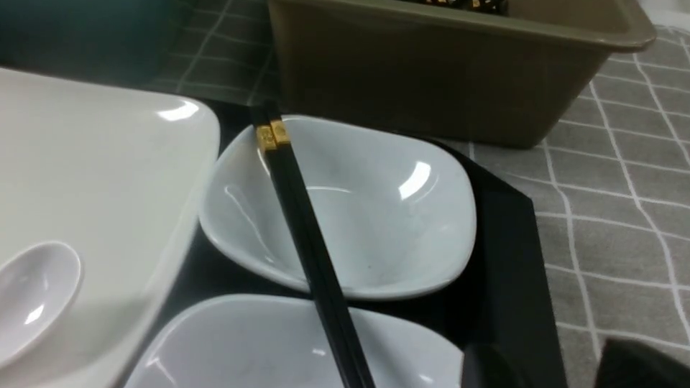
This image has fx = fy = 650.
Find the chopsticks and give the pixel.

x=312, y=260

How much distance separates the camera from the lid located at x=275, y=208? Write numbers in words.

not in this picture

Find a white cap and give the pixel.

not found

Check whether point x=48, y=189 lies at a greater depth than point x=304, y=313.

yes

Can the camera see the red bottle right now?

no

